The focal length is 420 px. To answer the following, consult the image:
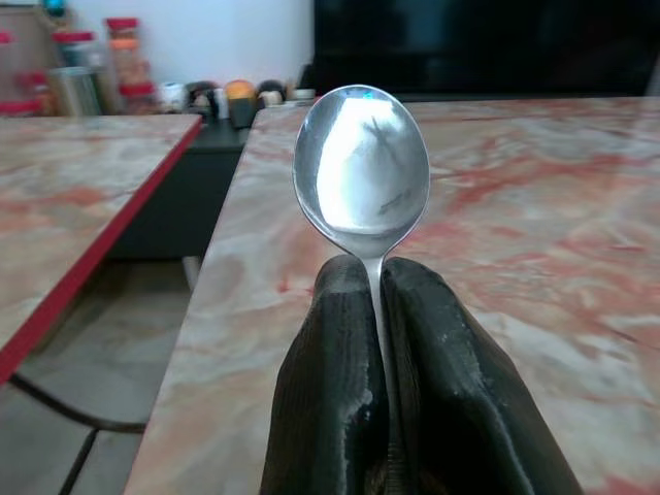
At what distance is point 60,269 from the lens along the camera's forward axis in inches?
11.72

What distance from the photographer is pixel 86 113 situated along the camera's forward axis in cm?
101.1

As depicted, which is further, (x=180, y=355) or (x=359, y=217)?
(x=180, y=355)

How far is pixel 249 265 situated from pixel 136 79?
1.052 m

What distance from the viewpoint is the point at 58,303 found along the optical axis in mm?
279

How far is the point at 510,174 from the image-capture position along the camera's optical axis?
431 millimetres

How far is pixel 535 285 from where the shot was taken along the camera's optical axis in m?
0.267

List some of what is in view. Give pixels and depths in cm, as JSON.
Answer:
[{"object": "silver spoon", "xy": [362, 165], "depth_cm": 11.9}]

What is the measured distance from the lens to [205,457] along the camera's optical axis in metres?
0.172

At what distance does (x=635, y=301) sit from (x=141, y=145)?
21.88 inches

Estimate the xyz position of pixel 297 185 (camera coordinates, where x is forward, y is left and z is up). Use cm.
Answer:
(11.9, 0.9, 1.7)

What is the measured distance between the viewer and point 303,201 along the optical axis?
11.8 centimetres

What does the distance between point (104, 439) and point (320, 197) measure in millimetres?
997

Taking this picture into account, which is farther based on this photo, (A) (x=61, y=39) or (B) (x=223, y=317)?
(A) (x=61, y=39)

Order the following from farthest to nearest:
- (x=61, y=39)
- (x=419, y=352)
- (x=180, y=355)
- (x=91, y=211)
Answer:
(x=61, y=39), (x=91, y=211), (x=180, y=355), (x=419, y=352)

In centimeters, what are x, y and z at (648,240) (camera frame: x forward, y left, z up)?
(31.1, -23.9, 0.4)

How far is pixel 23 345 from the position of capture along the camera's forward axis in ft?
0.796

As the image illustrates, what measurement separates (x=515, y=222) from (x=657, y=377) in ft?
0.535
